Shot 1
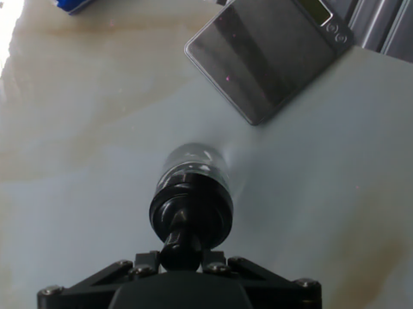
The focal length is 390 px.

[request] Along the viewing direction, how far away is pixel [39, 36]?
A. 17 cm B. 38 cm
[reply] B. 38 cm
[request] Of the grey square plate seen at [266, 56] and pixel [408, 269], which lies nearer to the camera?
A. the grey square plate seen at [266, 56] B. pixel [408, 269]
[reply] A. the grey square plate seen at [266, 56]
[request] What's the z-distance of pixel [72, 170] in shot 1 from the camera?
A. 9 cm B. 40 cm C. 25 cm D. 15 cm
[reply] B. 40 cm
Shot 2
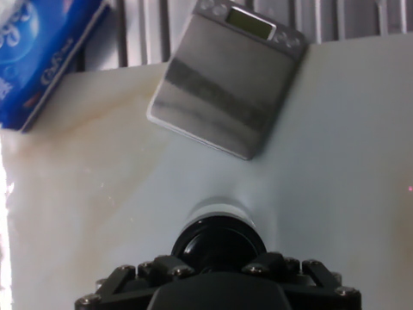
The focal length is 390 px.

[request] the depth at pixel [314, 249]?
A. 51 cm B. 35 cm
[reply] B. 35 cm
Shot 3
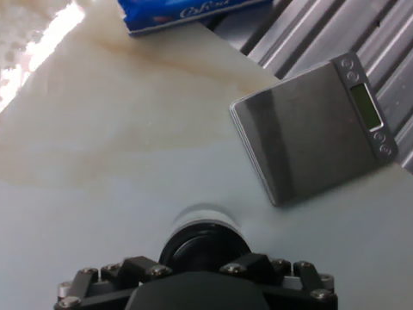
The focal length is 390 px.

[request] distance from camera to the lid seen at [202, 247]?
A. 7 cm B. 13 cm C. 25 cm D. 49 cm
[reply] C. 25 cm
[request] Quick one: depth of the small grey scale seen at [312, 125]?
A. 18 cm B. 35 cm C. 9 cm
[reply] B. 35 cm
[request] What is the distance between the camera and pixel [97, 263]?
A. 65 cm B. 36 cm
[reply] B. 36 cm
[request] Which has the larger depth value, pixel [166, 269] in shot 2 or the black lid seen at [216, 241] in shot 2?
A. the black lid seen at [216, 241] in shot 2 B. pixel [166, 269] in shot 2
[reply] A. the black lid seen at [216, 241] in shot 2
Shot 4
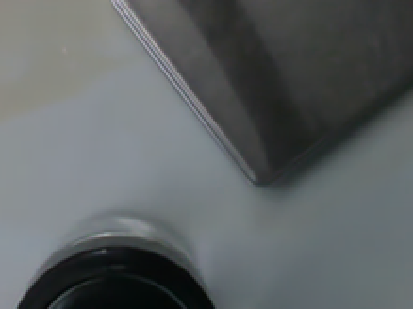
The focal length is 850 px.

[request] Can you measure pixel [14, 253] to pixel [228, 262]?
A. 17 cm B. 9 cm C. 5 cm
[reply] B. 9 cm
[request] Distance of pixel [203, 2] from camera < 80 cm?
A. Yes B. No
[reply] A. Yes
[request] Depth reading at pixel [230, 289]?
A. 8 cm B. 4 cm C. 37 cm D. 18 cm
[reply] C. 37 cm
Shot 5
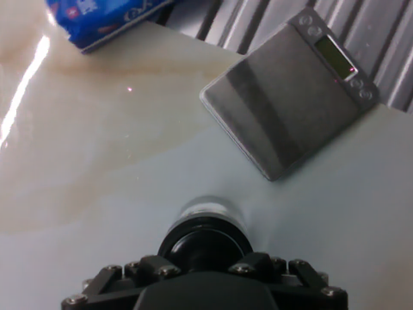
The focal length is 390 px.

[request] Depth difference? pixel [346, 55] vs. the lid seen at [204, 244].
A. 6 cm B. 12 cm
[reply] B. 12 cm
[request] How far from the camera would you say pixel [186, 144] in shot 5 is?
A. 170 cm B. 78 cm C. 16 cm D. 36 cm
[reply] D. 36 cm
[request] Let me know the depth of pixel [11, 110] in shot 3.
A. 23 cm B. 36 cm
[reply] B. 36 cm
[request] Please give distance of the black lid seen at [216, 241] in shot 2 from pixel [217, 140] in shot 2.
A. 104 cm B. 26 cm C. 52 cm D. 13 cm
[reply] D. 13 cm
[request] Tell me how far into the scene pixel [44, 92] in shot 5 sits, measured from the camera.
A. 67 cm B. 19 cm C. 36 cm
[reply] C. 36 cm
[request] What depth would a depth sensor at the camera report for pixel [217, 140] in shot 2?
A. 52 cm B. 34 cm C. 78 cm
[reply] B. 34 cm
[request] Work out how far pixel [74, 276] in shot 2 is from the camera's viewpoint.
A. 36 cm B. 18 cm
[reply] A. 36 cm
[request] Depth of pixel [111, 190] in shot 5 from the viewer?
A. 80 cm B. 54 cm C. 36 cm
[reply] C. 36 cm
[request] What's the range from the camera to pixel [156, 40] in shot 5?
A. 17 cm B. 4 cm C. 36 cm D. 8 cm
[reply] C. 36 cm
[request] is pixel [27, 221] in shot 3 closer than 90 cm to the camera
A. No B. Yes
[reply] B. Yes
